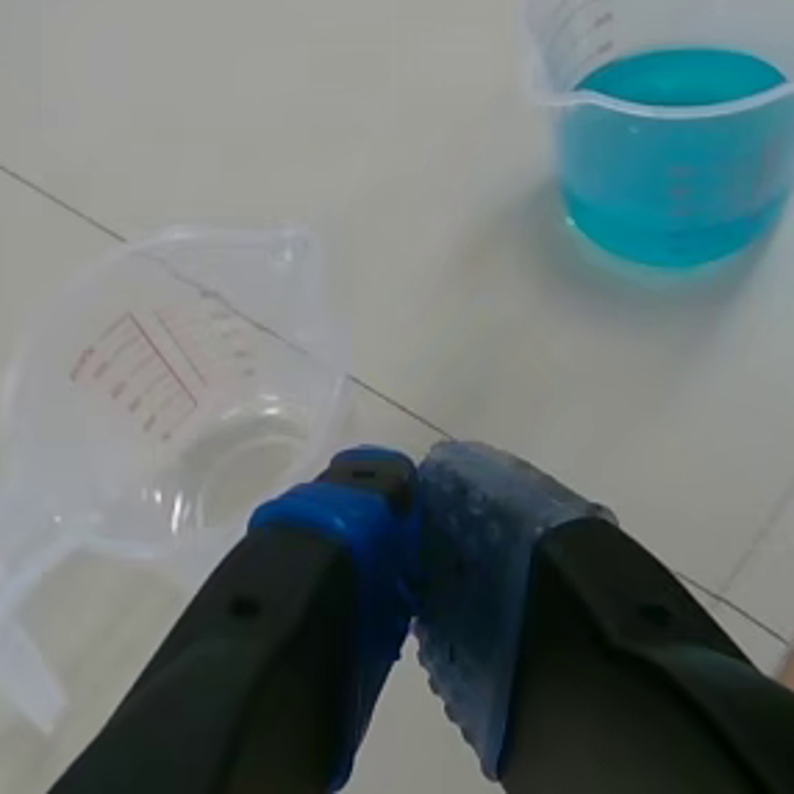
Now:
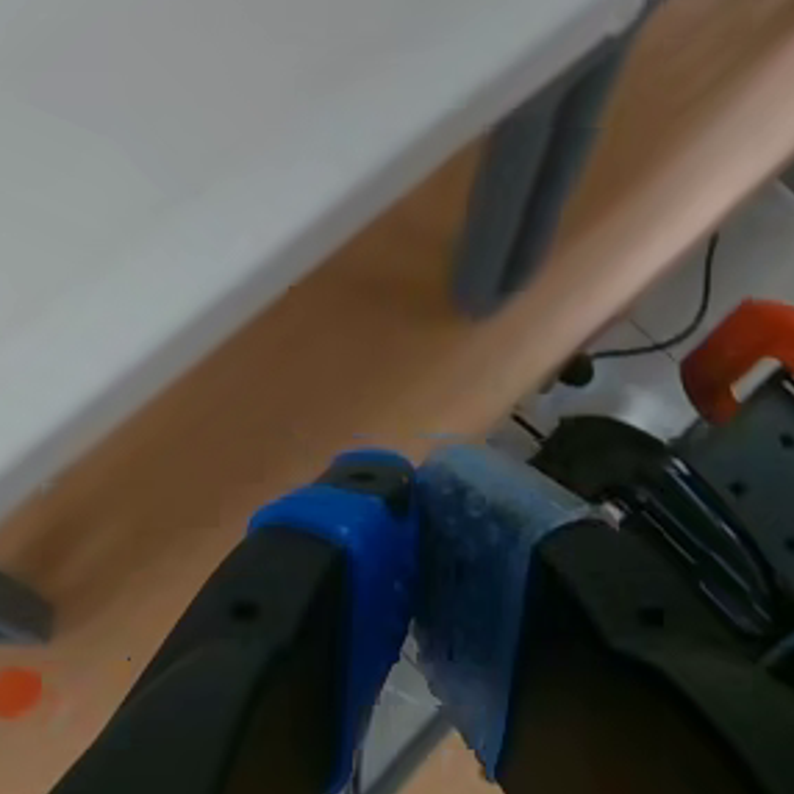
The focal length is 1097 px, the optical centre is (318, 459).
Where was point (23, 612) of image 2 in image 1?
out of view
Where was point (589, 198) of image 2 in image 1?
hidden
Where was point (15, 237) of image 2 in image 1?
out of view
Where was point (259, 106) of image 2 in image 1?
out of view
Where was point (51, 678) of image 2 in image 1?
out of view
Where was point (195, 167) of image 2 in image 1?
out of view
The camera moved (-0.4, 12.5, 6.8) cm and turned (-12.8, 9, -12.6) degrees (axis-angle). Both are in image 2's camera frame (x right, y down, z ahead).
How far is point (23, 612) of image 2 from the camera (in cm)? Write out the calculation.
Match in image 1: out of view, so can't triangulate
Depth ≈ 38.2 cm
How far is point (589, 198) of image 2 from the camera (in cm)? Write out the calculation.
Match in image 1: hidden, so can't triangulate
Depth ≈ 48.9 cm
